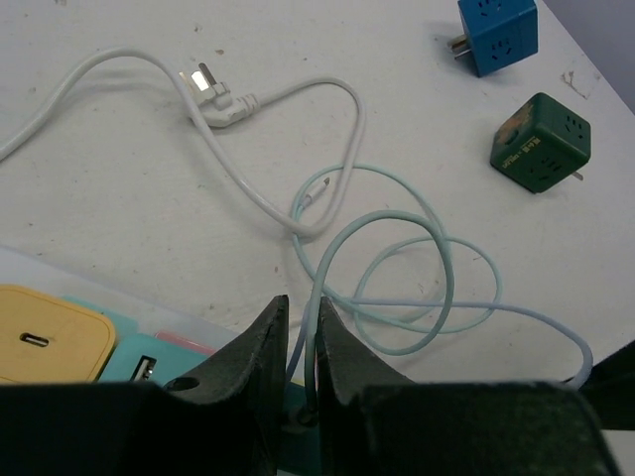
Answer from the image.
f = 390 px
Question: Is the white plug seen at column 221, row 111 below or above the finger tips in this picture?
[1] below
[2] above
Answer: [2]

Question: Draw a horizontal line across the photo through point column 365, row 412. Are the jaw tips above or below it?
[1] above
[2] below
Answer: [1]

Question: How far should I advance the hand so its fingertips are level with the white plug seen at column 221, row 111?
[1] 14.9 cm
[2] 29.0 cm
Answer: [1]

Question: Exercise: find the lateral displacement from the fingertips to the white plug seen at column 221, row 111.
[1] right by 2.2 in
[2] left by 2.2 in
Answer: [2]

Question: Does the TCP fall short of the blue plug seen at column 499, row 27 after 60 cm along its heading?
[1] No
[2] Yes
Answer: [1]

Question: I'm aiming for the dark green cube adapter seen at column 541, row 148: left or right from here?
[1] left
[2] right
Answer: [2]

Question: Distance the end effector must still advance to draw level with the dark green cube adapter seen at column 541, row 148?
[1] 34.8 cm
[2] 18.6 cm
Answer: [2]

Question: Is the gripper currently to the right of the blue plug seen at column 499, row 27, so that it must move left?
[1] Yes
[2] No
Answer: [2]

